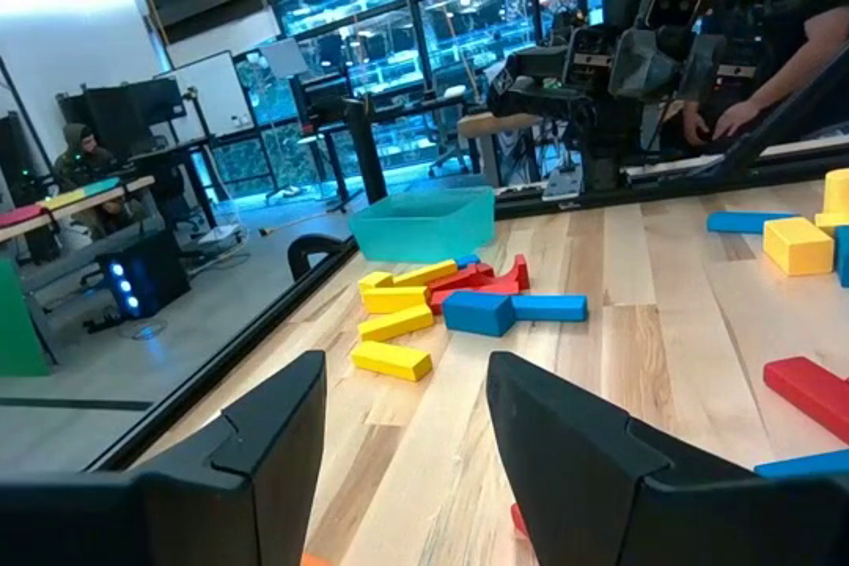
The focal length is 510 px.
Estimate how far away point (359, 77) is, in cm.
397.2
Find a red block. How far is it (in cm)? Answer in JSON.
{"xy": [805, 384], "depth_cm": 29.6}
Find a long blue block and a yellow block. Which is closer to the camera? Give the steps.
Long blue block: pixel (536, 307), depth: about 46.7 cm
Yellow block: pixel (797, 246), depth: about 42.1 cm
Comparison: 42.1 < 46.7
Closer: yellow block
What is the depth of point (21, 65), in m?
4.17
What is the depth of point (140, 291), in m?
3.40
